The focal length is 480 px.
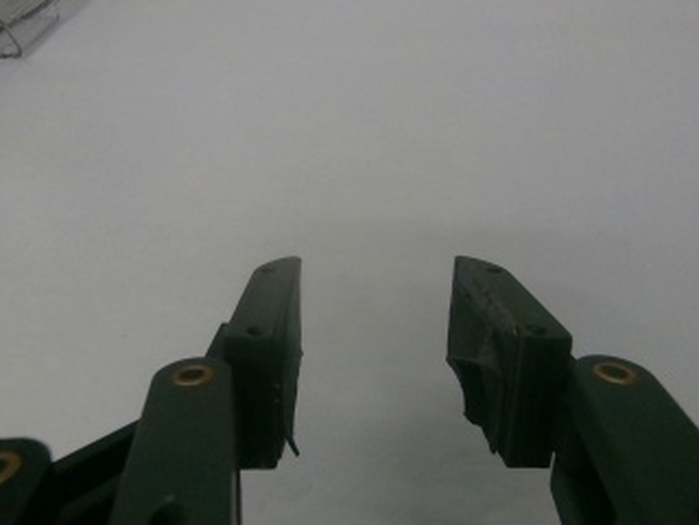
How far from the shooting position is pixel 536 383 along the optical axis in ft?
0.24

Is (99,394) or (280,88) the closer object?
(99,394)

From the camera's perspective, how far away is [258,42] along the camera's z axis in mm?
255

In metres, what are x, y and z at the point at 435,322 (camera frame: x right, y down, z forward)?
(0.026, 0.018, 0.143)

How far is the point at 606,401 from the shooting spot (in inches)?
2.51

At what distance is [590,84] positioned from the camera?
19.6cm

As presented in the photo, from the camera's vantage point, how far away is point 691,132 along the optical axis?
0.570 ft

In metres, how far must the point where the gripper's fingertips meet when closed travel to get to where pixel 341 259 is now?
0.05

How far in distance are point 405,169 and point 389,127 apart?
2.6 centimetres

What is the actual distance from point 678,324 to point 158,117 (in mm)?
224

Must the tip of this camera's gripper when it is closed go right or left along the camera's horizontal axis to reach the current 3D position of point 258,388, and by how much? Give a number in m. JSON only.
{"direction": "left", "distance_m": 0.019}

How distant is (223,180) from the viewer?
7.61 inches

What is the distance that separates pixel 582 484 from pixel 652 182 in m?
0.13

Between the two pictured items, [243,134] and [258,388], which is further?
[243,134]

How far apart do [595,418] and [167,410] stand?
0.06 m

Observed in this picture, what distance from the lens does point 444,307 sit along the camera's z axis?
146mm

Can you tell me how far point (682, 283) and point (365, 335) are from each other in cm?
9.3

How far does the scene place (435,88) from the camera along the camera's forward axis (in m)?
0.21

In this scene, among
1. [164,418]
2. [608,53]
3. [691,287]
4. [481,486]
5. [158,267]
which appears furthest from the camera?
[608,53]

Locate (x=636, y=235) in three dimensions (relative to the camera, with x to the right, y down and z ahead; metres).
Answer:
(0.090, -0.009, 0.152)

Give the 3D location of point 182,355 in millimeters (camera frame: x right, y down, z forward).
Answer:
(-53, 29, 148)

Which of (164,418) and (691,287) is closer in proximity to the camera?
(164,418)

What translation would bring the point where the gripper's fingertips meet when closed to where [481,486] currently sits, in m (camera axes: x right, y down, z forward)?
(0.027, 0.048, 0.003)

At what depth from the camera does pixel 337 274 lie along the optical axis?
0.519 feet

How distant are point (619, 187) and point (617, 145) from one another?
0.069 feet

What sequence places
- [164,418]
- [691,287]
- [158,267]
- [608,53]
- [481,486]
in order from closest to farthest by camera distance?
[164,418] → [481,486] → [691,287] → [158,267] → [608,53]

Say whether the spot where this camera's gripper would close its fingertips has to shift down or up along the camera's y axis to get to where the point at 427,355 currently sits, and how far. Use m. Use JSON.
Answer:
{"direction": "down", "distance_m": 0.020}
